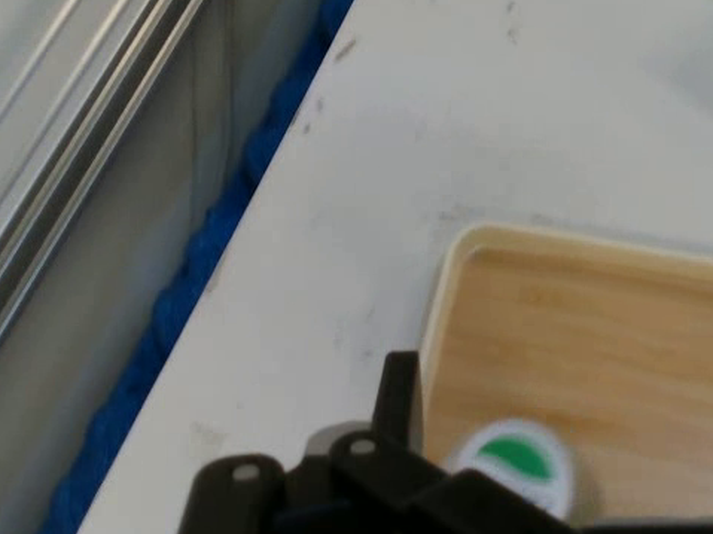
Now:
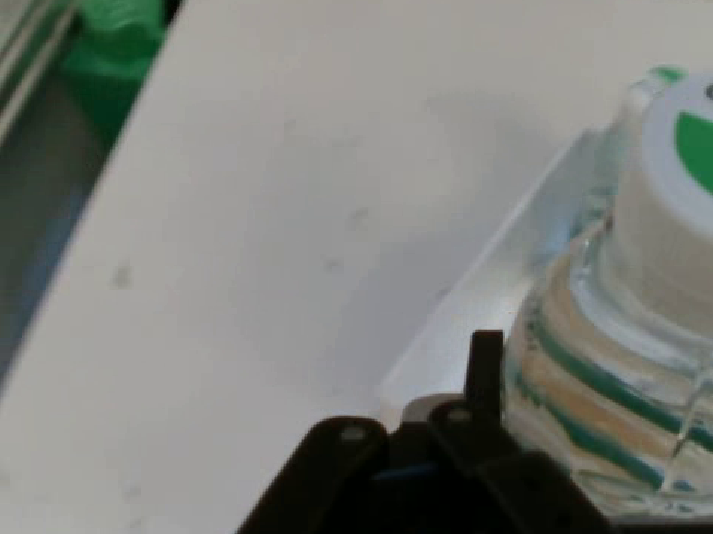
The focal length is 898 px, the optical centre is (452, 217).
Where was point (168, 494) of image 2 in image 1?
[558, 3]
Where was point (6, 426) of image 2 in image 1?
out of view
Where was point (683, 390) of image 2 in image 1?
out of view
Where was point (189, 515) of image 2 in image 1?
[577, 20]
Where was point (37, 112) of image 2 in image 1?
out of view
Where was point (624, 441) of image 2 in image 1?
out of view
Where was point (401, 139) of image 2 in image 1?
out of view
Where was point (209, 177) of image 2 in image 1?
out of view
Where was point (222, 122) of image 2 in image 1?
out of view
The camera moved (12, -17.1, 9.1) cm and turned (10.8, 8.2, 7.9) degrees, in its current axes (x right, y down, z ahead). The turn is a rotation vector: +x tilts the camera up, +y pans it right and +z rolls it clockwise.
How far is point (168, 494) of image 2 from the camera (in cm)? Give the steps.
Match in image 1: (558, 3)
Lens distortion: small
With the camera's turn undone = (558, 3) rotated by (-10.8, -8.2, -7.9) degrees = (410, 173)
Shift in y = 173 - 494 = -321 px
Pixels from centre = 173 - 217 = -44 px
Depth = (focal length * move down - pixels from centre * move ahead) / shift = (898 * (-17.1) - (-44) * 9.1) / (-321) = (-15355.8 - (-400.4)) / (-321) = -14955.4 / (-321) = 46.6 cm
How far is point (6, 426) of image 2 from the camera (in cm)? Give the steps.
Match in image 1: out of view, so can't triangulate
Estimated depth ~ 49.3 cm
